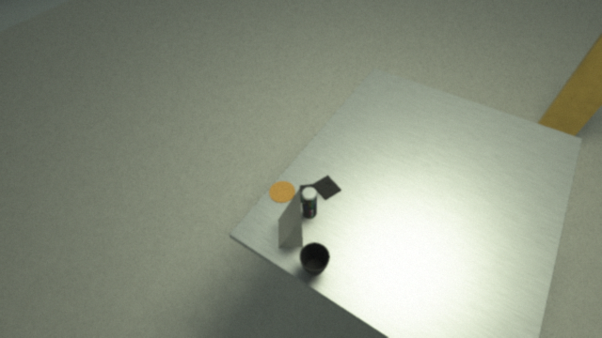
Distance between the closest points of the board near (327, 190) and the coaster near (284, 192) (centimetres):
6.9
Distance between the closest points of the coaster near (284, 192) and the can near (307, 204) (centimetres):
6.6
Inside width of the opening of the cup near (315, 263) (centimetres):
8.9
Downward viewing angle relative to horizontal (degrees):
52
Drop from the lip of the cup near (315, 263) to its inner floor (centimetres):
8.4
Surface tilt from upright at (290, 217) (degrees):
24
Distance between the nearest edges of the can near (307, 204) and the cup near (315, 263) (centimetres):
13.4
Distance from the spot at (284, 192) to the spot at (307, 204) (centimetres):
17.8
